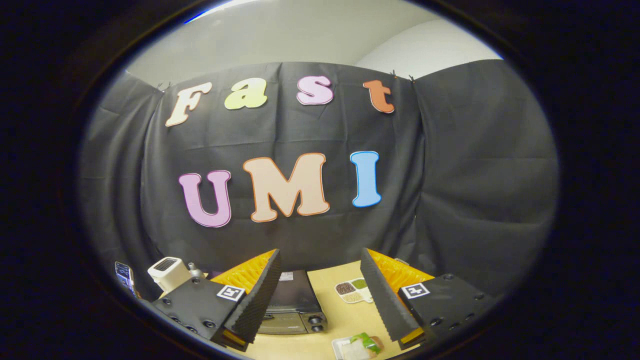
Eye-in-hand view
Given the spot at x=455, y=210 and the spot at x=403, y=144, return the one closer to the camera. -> the spot at x=455, y=210
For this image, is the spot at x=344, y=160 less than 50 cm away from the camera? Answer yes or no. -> no
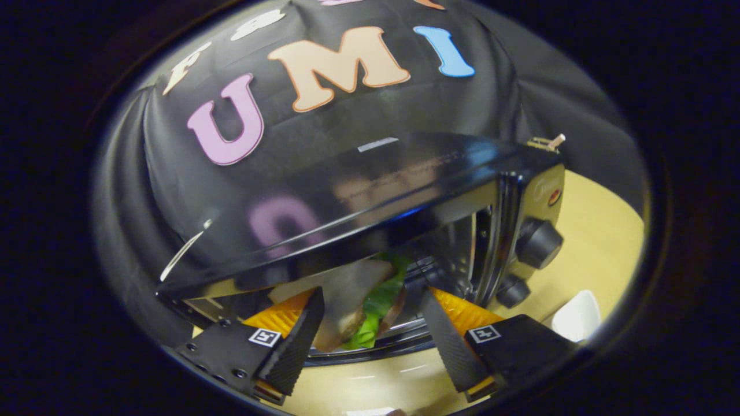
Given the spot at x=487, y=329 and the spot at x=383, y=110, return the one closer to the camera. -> the spot at x=487, y=329
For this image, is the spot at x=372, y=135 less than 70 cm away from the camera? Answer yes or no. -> yes
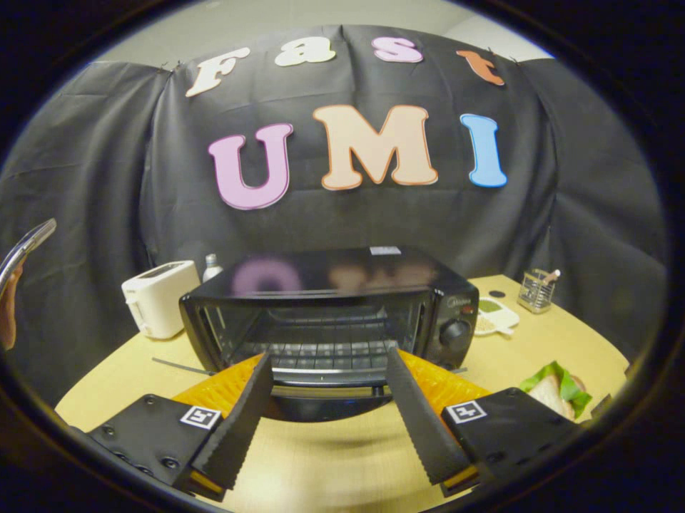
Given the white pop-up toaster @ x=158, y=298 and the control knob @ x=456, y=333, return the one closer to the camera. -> the control knob
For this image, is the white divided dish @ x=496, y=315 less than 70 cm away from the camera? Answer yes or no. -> yes
